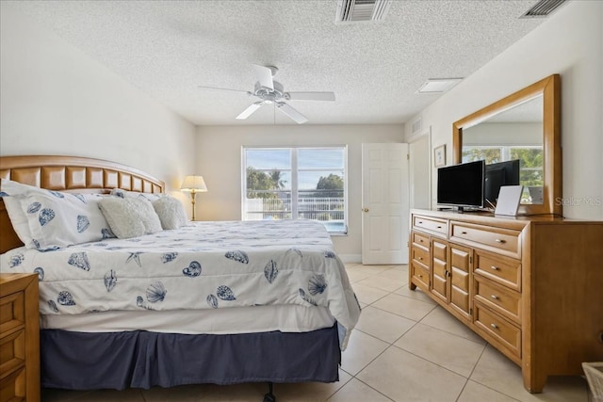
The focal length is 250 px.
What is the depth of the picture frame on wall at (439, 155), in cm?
323.2
